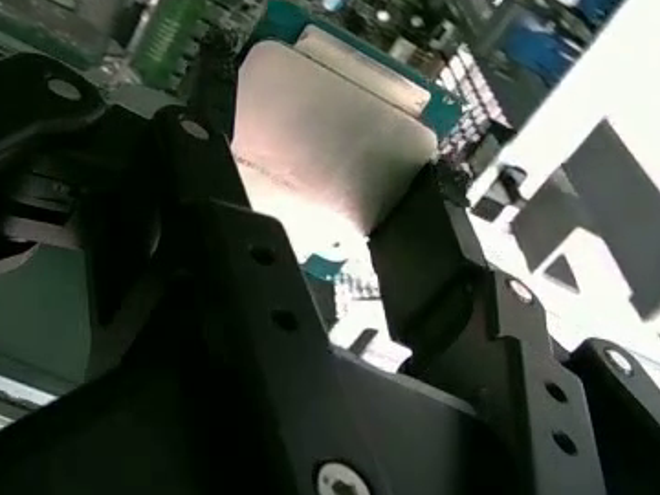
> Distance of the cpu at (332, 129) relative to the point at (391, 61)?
0.7 in.
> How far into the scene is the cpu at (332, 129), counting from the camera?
5.7 in.
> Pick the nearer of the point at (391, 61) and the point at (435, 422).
The point at (435, 422).
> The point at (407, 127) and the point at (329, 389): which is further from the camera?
The point at (407, 127).
